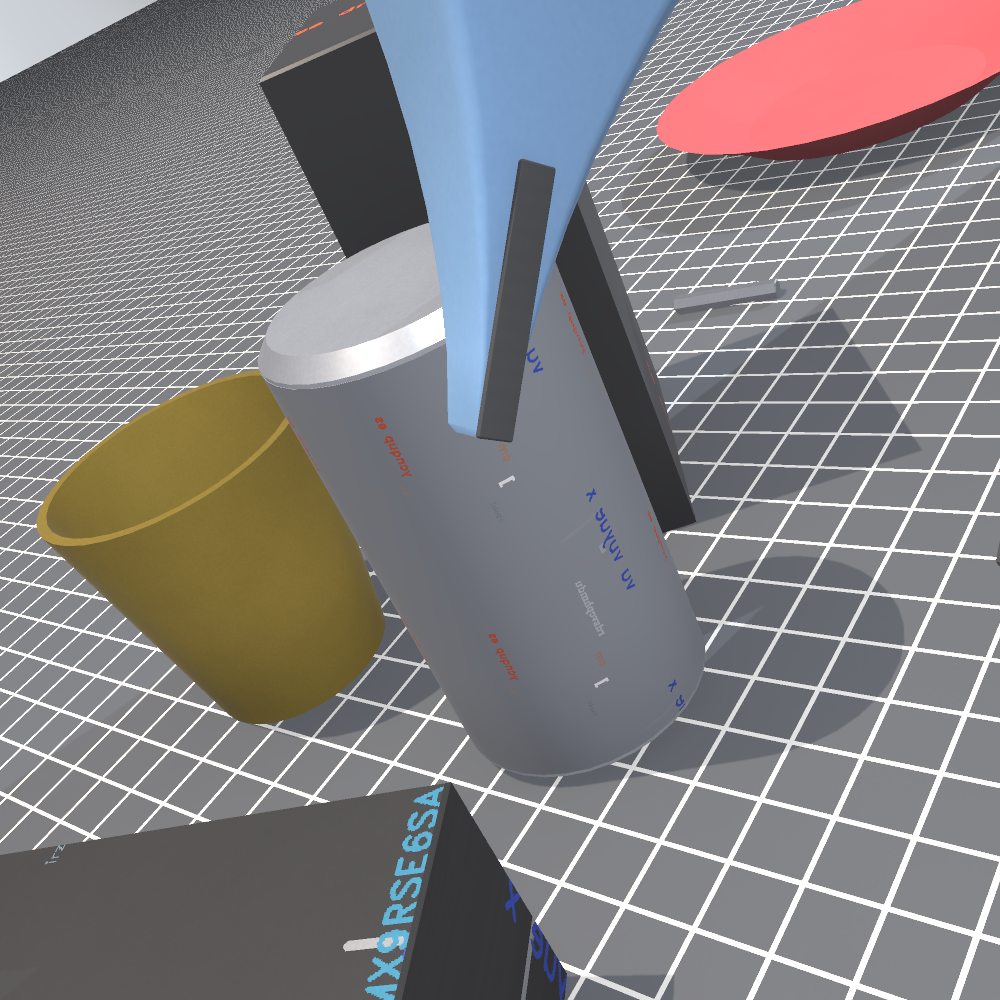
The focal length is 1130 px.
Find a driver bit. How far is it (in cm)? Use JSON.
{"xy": [727, 296], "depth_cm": 43.9}
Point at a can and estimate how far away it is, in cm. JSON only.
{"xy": [491, 526], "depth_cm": 23.0}
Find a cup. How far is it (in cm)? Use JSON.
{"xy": [226, 554], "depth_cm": 29.6}
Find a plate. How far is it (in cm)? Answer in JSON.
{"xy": [840, 81], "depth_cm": 59.1}
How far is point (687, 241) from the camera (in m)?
0.510
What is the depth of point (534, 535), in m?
0.233
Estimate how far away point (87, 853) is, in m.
0.221
